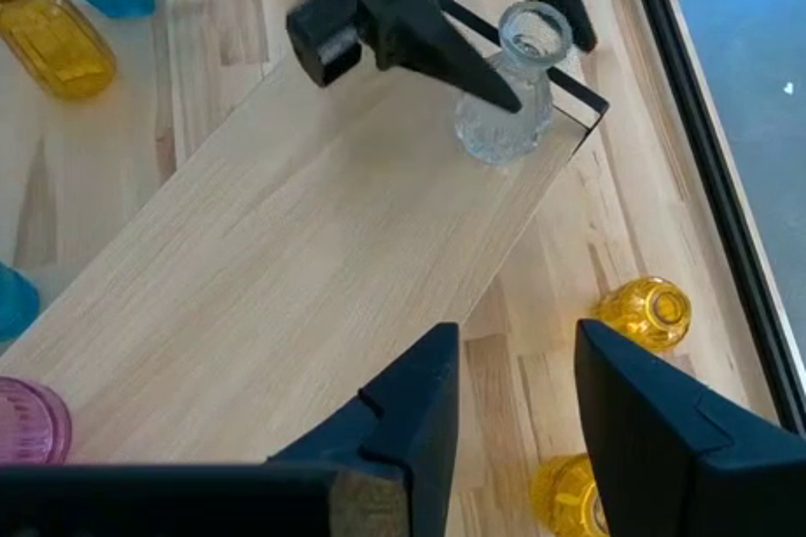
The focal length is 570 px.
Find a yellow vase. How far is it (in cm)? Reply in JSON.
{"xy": [60, 48], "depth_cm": 44.7}
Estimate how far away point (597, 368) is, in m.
0.09
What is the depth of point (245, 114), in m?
0.36
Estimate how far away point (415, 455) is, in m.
0.06
